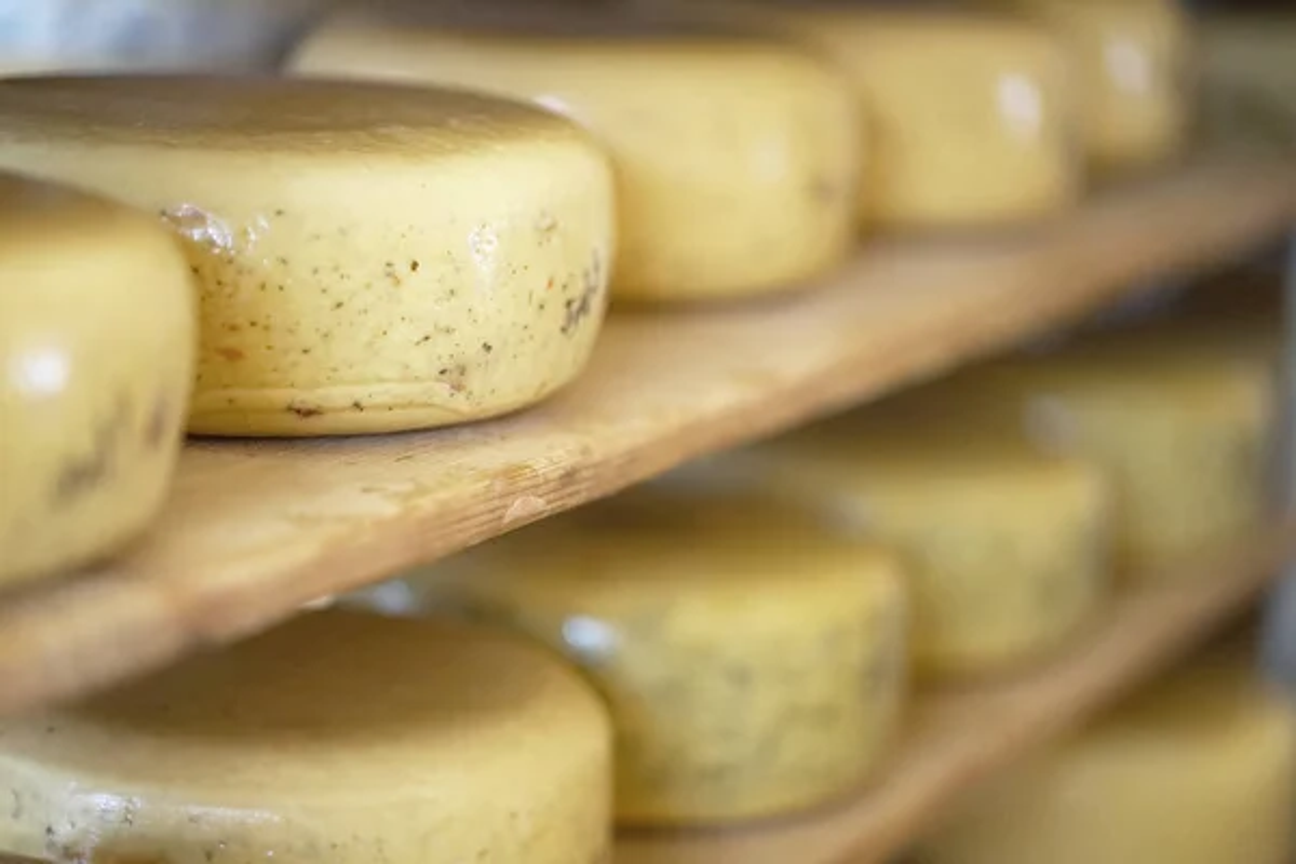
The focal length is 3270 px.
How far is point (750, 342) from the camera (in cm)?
166.6
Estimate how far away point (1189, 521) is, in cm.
221.8
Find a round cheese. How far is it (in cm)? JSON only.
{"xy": [707, 644], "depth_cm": 170.5}
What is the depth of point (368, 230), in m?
1.395
